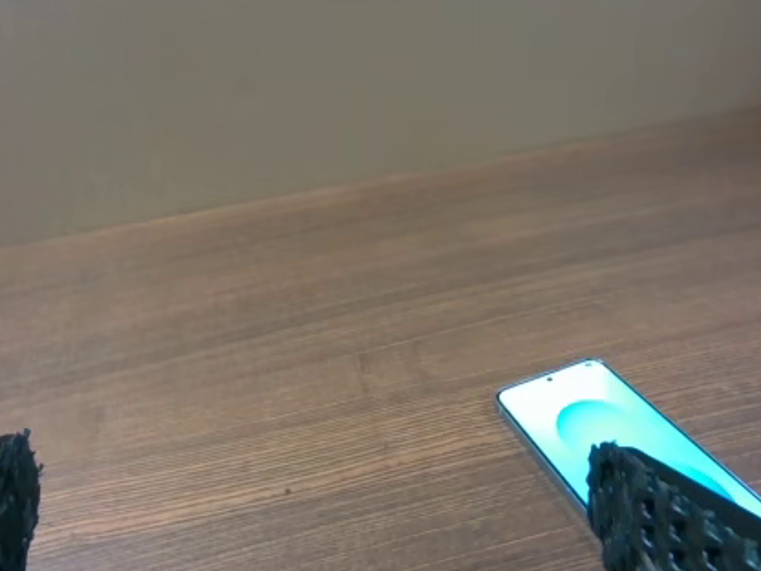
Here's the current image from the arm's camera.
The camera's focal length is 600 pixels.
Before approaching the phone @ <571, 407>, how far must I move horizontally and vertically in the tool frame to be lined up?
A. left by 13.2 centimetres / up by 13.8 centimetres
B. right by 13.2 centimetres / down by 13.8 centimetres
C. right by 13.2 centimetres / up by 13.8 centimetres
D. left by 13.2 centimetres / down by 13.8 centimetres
B
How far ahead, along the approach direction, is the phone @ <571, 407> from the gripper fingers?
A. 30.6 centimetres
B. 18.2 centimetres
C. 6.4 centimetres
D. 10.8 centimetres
B
